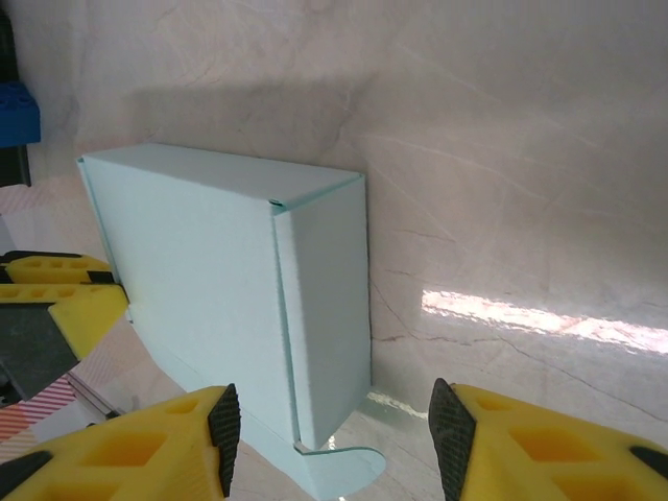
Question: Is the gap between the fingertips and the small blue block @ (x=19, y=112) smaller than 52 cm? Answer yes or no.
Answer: yes

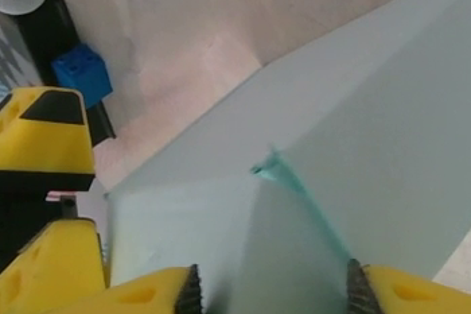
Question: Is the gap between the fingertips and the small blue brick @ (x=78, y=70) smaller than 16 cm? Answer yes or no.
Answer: no

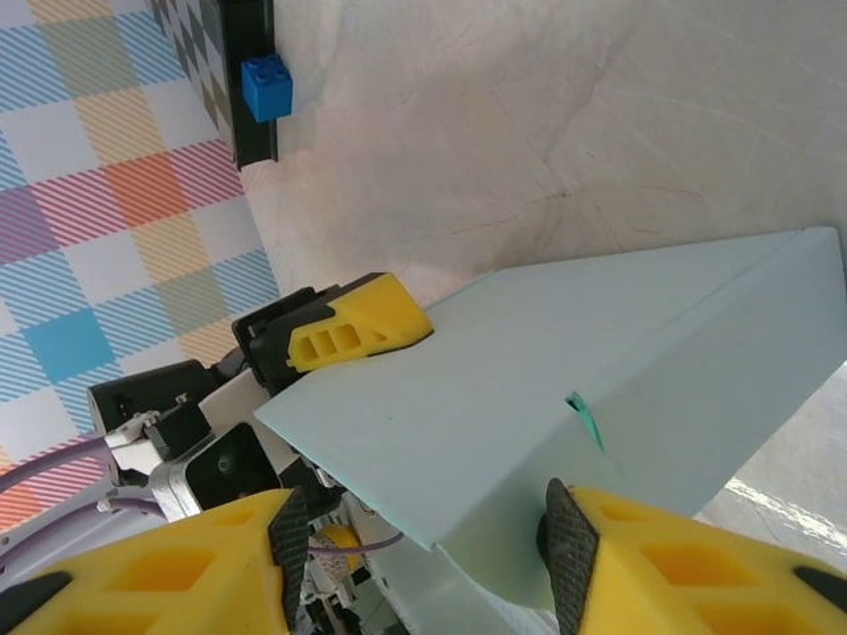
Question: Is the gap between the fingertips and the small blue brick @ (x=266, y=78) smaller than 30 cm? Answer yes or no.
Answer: no

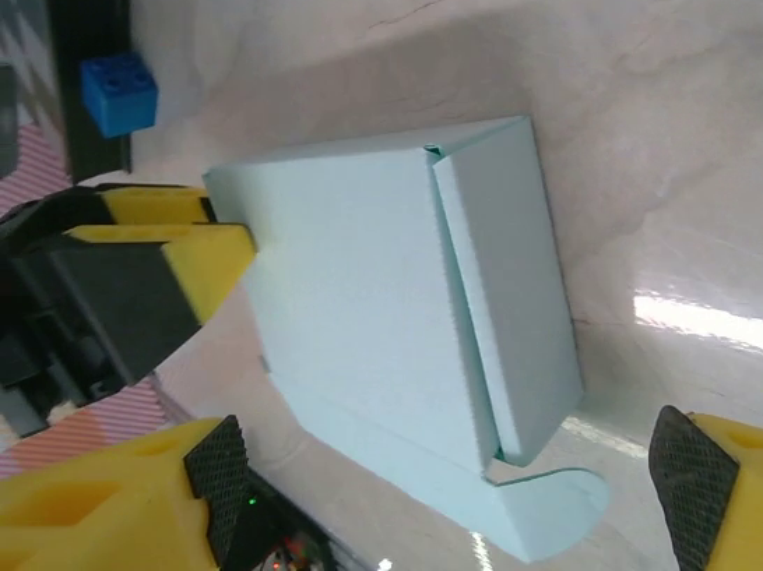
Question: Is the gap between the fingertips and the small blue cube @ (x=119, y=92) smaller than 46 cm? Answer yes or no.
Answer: yes

